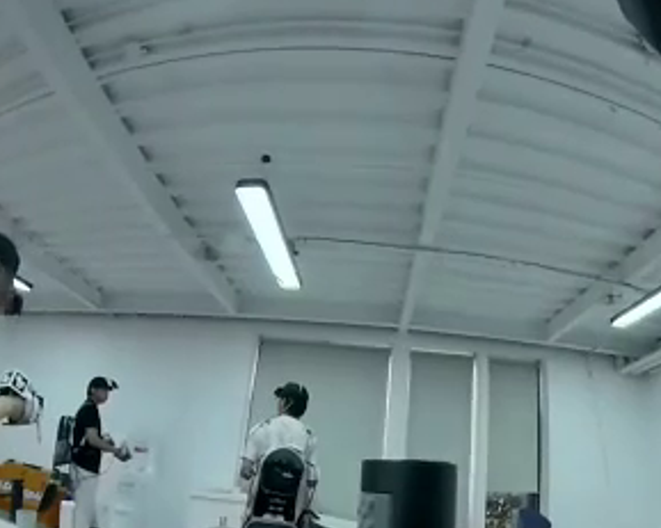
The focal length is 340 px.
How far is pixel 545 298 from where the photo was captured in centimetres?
322.0

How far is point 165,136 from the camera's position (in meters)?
2.319

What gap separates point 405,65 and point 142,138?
1.688 m

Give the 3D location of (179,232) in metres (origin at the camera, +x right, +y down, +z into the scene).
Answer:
(-1.233, -0.303, 2.943)

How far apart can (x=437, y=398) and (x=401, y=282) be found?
1475mm

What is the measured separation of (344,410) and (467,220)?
2.445 metres

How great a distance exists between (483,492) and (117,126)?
456.7cm

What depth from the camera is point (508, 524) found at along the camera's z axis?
107.91 inches

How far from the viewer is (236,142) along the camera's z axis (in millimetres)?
2334

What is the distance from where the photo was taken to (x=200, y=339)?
4.212 m

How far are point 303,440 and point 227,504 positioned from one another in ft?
4.613

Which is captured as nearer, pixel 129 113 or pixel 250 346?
pixel 129 113

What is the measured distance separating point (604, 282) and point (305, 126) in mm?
2606

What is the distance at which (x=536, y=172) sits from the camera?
2077 mm

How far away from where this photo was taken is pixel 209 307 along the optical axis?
4217mm

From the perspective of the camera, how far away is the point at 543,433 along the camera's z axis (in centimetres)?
325.6

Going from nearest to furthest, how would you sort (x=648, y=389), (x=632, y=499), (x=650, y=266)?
1. (x=650, y=266)
2. (x=632, y=499)
3. (x=648, y=389)

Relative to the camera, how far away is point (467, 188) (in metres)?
2.337

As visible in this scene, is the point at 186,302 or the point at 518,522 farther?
the point at 186,302

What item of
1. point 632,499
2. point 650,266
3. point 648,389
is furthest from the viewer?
point 648,389

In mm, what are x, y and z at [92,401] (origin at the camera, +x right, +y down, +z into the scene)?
(-2322, 1116, 2913)

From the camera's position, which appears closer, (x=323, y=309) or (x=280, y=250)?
(x=280, y=250)

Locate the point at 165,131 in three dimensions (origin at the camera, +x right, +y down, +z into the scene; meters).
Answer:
(-1.052, -0.890, 2.293)
